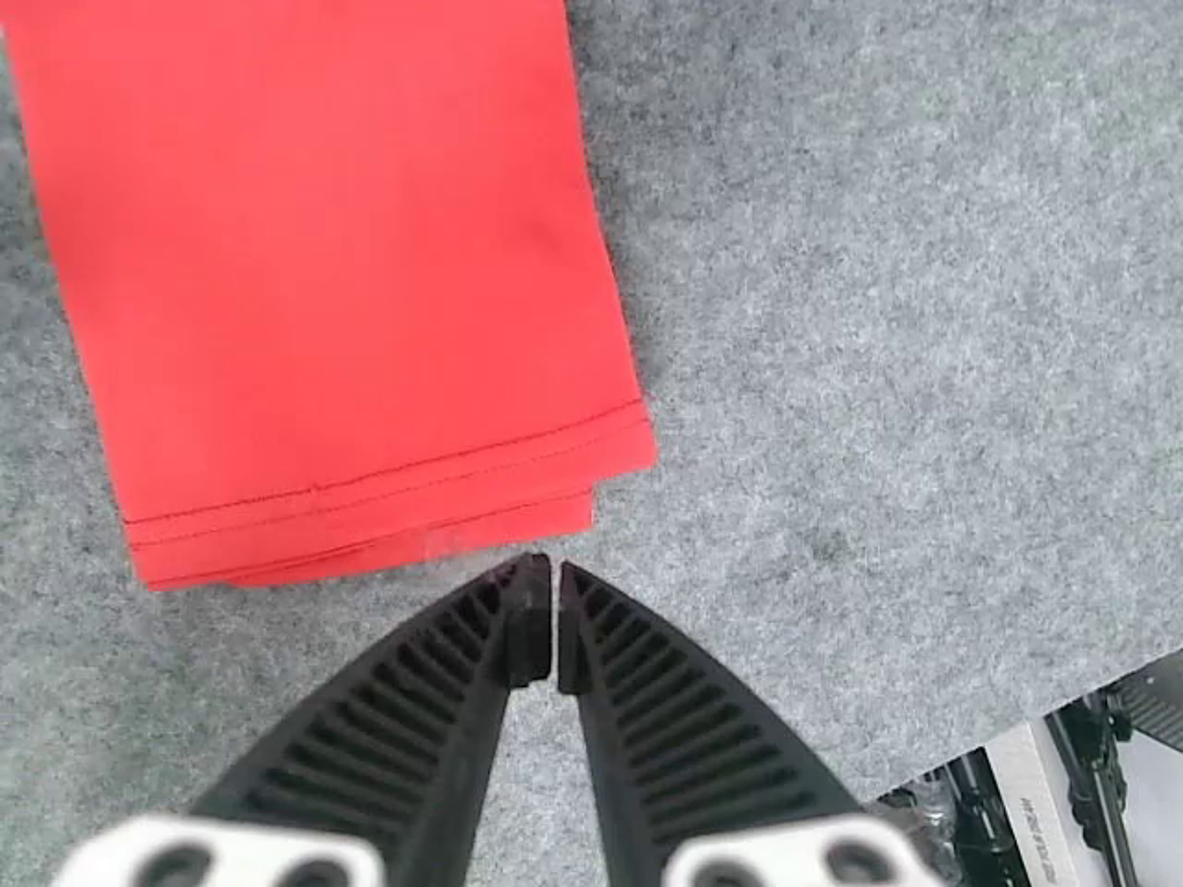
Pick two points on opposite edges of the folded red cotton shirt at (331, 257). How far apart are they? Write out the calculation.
Physical size ≈ 14.5 cm
Opposite edges: (67, 311), (594, 204)
Size in pixels = √((594 - 67)² + (311 - 204)²) = 538 px
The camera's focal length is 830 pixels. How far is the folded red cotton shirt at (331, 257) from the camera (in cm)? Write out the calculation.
Depth = focal length · physical size / size in pixels = 830 · 14.5 / 538 = 22.4 cm
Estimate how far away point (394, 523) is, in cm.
24.1
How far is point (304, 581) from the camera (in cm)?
26.6
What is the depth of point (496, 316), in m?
0.237
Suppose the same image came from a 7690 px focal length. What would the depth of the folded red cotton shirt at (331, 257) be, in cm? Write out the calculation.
Depth = focal length · physical size / size in pixels = 7690 · 14.5 / 538 = 207.3 cm
